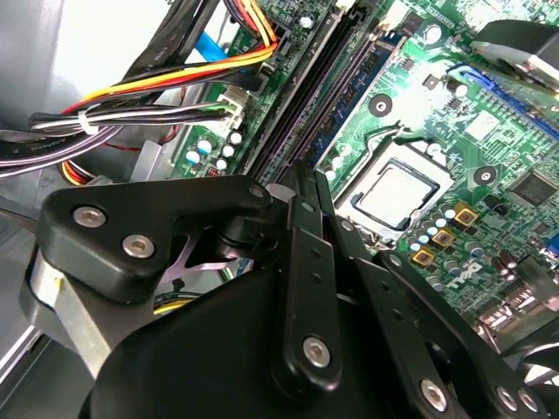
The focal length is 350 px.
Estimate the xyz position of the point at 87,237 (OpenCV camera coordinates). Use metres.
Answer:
(-0.039, 0.006, 0.070)

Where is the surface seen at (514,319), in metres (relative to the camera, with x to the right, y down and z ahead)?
(0.166, 0.080, 0.241)

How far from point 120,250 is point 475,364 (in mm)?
88

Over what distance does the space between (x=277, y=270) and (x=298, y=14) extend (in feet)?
0.408

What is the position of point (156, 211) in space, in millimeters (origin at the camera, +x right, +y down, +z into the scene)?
(-31, 1, 87)

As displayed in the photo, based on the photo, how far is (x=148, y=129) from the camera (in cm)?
20.9

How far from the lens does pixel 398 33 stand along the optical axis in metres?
0.147

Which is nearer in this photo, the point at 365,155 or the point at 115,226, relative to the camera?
the point at 115,226

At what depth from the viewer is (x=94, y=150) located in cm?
21.7

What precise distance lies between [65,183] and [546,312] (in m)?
0.303

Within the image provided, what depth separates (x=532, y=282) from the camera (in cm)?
21.8

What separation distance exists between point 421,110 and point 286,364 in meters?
0.159

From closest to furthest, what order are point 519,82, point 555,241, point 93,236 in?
point 93,236, point 519,82, point 555,241

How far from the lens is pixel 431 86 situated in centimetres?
17.1

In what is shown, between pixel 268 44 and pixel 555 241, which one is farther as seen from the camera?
pixel 555 241

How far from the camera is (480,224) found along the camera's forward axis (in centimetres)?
21.4

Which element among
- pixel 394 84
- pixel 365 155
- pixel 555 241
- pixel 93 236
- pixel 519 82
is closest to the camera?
pixel 93 236

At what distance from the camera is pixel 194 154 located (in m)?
0.192

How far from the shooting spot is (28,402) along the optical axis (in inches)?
7.72

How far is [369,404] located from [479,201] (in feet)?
0.581

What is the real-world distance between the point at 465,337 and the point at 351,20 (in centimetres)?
13.3

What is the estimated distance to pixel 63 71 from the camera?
0.198m

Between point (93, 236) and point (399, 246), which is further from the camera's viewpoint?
point (399, 246)
